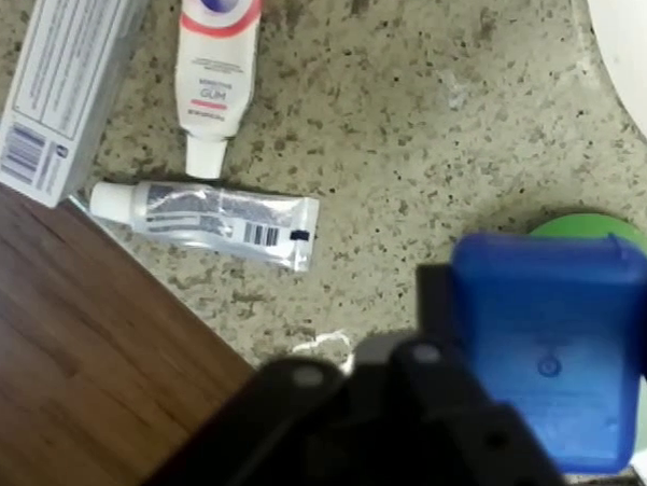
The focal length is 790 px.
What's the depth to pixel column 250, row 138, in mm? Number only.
362

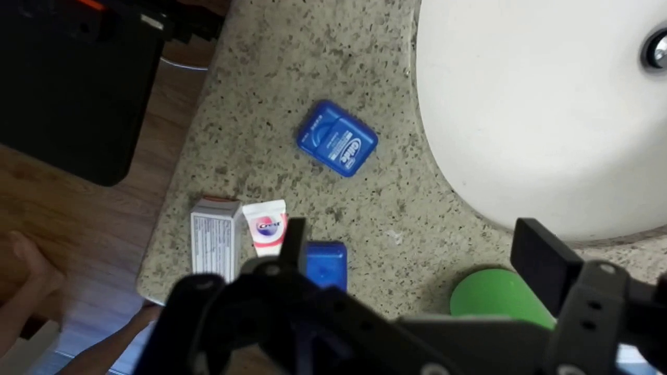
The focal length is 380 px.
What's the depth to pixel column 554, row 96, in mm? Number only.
403

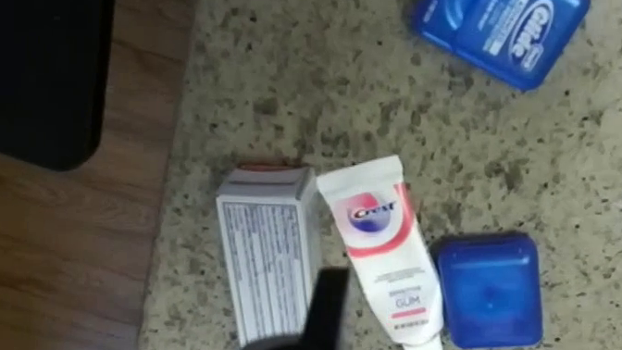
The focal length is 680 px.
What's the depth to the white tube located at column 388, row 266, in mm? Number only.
290

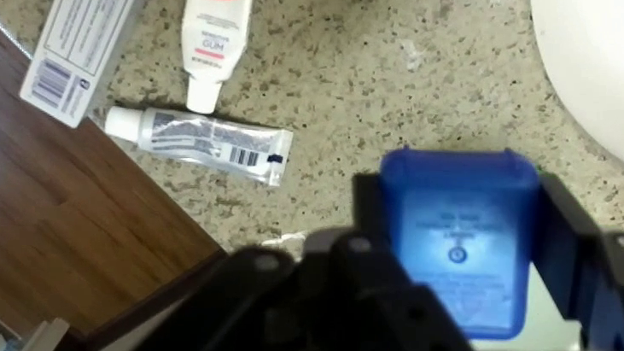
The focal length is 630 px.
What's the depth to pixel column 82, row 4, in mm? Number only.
305

